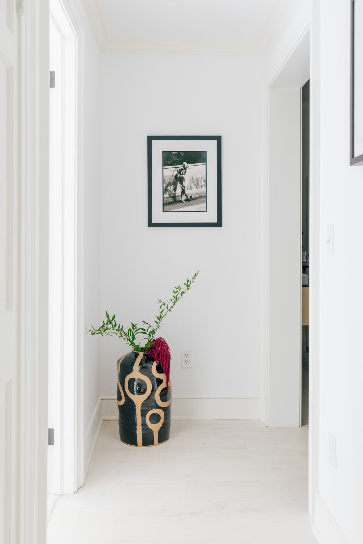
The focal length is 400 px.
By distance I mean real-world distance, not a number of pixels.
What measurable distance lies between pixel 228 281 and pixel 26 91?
1.90 meters

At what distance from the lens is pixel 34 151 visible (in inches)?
46.4

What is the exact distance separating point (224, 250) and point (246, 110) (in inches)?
37.5

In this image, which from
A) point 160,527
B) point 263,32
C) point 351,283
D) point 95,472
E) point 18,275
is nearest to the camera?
point 18,275

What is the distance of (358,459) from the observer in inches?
52.2

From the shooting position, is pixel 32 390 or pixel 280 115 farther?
pixel 280 115

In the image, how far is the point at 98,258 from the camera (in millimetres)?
2664

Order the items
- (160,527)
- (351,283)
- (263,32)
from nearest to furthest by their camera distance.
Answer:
(351,283)
(160,527)
(263,32)

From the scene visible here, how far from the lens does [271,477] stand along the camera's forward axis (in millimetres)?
2049

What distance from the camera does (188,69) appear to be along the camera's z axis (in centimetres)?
270

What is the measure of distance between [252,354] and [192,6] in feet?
7.06

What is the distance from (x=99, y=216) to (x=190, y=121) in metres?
0.89

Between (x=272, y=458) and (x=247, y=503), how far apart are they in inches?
18.2

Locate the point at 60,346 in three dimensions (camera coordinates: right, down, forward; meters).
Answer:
(-0.57, 0.35, 1.91)

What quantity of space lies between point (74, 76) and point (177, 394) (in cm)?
202

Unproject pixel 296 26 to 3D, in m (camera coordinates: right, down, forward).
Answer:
(0.56, -1.20, 1.97)

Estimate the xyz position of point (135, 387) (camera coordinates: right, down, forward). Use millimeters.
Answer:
(-261, 660, 2314)

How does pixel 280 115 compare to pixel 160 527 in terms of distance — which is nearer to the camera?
pixel 160 527

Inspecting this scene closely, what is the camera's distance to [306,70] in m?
2.32

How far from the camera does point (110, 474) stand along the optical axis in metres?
2.08

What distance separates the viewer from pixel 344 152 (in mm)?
1440

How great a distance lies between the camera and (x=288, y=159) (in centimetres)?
262
